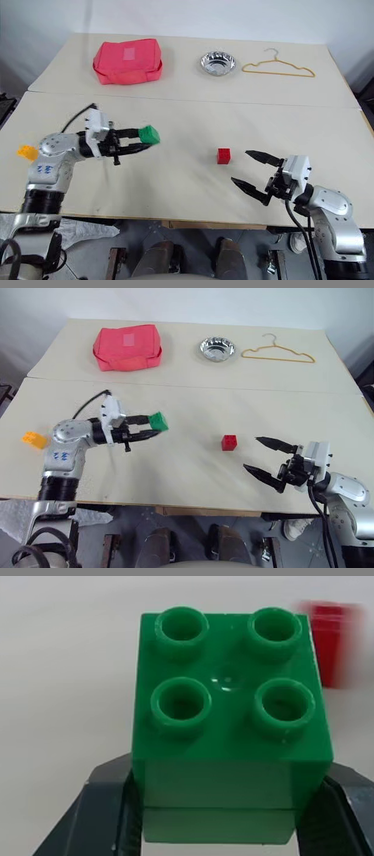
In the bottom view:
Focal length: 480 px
So is the green cube near (232,720) further from the camera than 100 millimetres, would you say? Write 1 for yes and 0 for no. -> 0
Need depth of the surface at (330,797) from the camera. -> Roughly 81 millimetres.
Camera-wise, the surface at (297,670) or the surface at (348,625), which is closer? -> The surface at (297,670).
